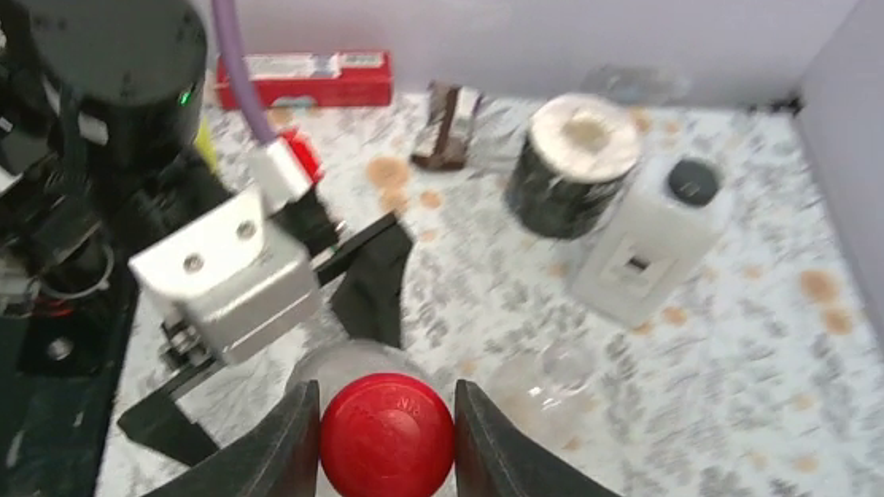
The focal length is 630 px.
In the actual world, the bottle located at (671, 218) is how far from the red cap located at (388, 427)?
0.396 metres
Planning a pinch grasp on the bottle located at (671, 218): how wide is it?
0.075 metres
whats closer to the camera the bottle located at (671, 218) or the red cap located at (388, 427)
the red cap
